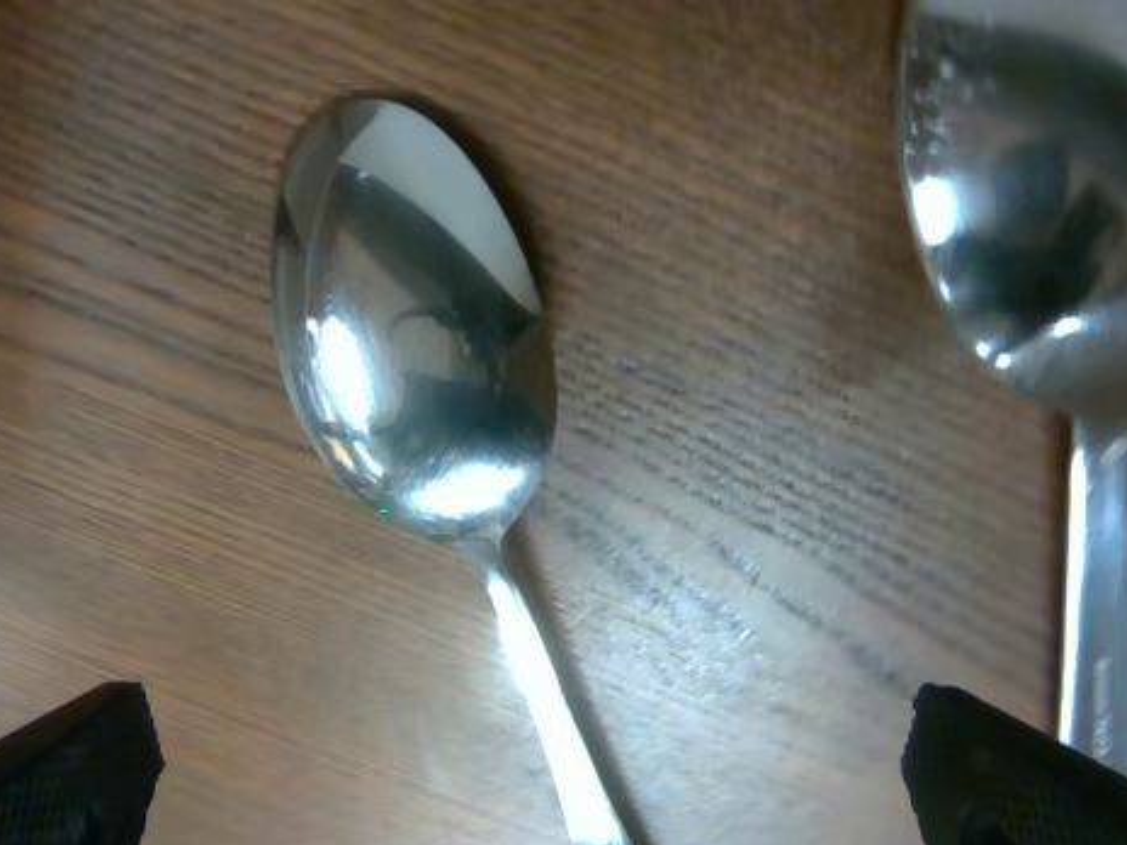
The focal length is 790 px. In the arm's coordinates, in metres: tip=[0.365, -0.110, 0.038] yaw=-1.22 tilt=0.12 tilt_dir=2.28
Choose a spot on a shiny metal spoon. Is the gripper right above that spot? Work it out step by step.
Shiny metal spoon: at (1103, 117)
Going straight down, the gripper lands at: (555, 512)
Gap right in the picture ≈ 0.066 m
Gap up in the picture ≈ 0.065 m
Picture right, in the arm's axes = (cos(yaw), sin(yaw)) = (cos(-1.22), sin(-1.22)) = (0.344, -0.939)
Picture up, in the arm's axes = (-sin(yaw), cos(yaw)) = (0.939, 0.344)
Move = gap right × picture right + gap up × picture up = 0.066 × (0.344, -0.939) + 0.065 × (0.939, 0.344) = (0.084, -0.040) m
Goal = tip + move = (0.365, -0.110) + (0.084, -0.040) = (0.449, -0.150) m
Distance to move = √(0.084² + (-0.040)²) = 0.093 m
Lined up (within 0.02 m)? 0.093 ≥ 0.02, so no
